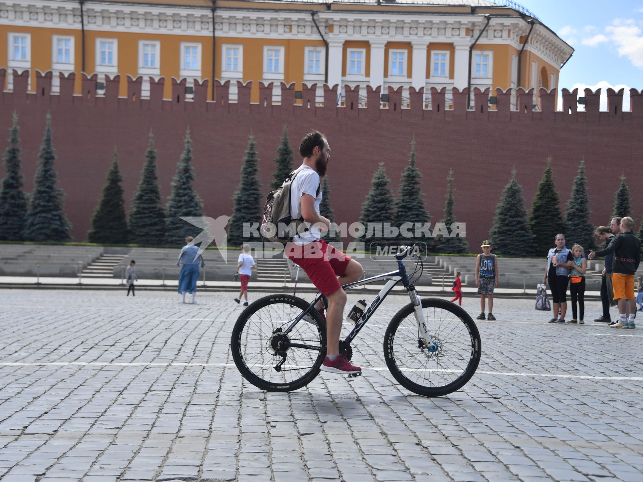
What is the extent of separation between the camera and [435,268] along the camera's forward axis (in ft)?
95.4

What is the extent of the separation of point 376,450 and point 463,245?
29508 mm

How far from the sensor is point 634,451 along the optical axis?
11.5ft

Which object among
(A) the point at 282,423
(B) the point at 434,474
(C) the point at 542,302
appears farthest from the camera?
(C) the point at 542,302

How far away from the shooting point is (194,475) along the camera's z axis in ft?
9.94

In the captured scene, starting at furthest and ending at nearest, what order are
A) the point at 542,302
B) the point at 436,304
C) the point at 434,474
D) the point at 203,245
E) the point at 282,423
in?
the point at 203,245, the point at 542,302, the point at 436,304, the point at 282,423, the point at 434,474

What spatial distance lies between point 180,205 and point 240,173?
311 centimetres

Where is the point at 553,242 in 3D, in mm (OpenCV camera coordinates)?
(9805, 72, 32976)

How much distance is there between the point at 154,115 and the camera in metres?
34.4

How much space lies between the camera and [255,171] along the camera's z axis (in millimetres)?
33342

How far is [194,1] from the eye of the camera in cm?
4068

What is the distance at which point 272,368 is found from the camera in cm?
482

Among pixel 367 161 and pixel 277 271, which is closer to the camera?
pixel 277 271

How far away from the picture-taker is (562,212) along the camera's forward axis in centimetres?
3363

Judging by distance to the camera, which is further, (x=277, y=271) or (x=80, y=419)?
(x=277, y=271)

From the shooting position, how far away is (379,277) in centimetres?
499

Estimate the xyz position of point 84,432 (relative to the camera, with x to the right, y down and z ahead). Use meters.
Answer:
(-1.12, 0.91, 3.69)

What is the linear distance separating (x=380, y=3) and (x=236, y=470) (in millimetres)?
41851

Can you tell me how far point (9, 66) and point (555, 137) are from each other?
27.7 meters

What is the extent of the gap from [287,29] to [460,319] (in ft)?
126

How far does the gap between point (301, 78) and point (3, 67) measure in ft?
48.6

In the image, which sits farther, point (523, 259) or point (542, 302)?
point (523, 259)

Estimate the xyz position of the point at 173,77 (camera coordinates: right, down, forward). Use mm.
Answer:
(-6524, -7212, 34433)
